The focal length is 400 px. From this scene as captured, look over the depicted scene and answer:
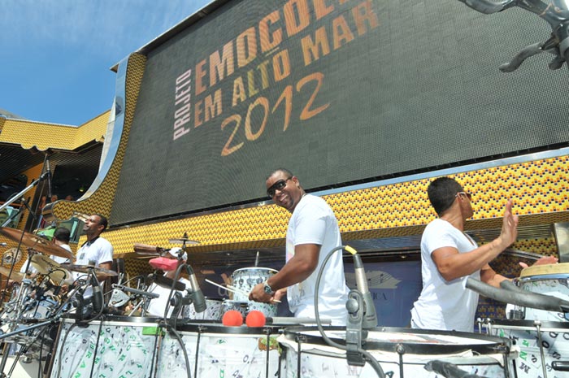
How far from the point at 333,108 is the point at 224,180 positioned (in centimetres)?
177

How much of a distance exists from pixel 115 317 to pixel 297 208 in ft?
3.43

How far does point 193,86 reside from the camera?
655 cm

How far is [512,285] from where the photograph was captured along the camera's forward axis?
0.94 m

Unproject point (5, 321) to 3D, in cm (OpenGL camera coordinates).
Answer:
(-249, -118, -353)

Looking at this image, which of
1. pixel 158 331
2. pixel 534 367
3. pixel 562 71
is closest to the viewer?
pixel 534 367

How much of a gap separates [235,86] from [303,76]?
135 centimetres

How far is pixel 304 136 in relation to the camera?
4367 mm

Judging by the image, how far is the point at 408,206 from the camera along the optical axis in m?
3.35

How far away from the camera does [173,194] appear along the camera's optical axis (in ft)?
19.2

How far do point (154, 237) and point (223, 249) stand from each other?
1275 mm

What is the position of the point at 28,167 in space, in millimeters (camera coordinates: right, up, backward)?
(-8461, 699, -13078)

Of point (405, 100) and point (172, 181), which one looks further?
point (172, 181)

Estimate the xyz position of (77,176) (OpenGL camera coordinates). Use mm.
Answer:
(-6528, 385, -12469)

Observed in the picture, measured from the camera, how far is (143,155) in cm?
681

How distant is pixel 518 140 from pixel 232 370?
263 cm

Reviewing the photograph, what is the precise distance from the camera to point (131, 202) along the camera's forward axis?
263 inches

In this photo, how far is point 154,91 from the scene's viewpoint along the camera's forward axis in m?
7.45

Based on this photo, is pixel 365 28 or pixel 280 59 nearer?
pixel 365 28

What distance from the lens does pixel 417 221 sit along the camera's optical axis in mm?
3281

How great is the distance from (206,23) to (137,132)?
234 centimetres

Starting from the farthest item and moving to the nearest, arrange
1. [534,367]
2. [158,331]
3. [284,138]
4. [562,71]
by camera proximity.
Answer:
[284,138] → [562,71] → [158,331] → [534,367]

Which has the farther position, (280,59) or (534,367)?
(280,59)
